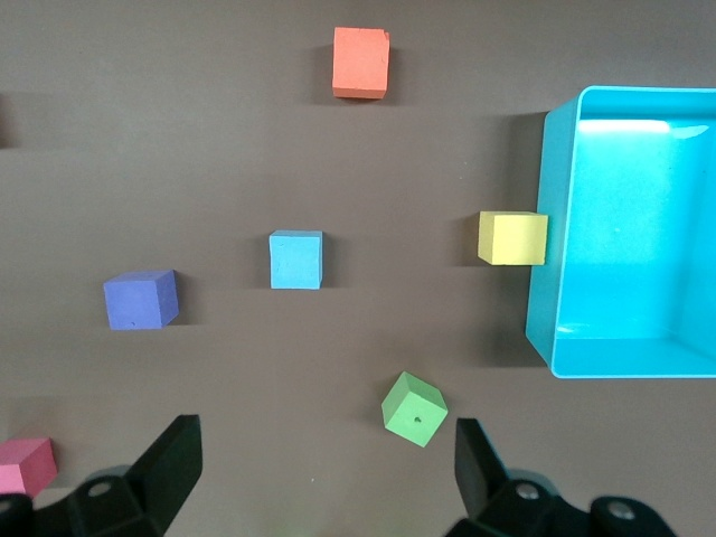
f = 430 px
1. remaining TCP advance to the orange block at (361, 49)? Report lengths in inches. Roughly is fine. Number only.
13
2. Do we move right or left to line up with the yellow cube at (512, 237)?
right
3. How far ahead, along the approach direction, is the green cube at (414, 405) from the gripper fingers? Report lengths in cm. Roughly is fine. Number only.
37
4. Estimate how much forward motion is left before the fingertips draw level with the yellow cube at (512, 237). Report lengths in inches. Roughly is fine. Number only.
14
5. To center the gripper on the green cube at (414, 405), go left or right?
right
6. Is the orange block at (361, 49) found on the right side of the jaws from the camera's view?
yes
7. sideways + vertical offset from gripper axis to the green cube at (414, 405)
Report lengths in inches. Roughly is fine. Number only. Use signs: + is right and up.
(3, -6)
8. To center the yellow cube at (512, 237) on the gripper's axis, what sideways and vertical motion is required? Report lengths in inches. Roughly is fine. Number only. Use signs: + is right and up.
(8, 2)
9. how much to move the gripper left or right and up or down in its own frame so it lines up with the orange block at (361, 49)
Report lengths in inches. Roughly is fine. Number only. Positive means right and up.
(1, 10)
